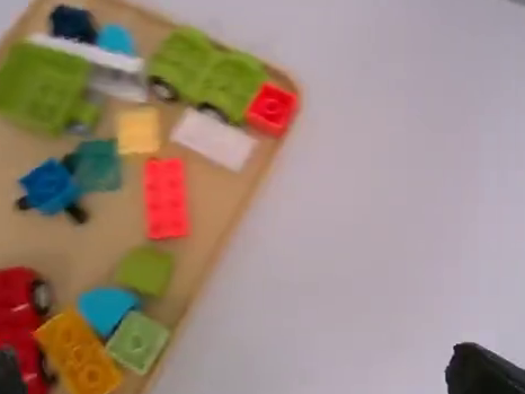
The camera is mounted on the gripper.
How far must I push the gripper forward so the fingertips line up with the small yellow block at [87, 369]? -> ~149mm
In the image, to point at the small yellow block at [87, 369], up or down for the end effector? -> Down
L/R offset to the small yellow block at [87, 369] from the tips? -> 101mm left
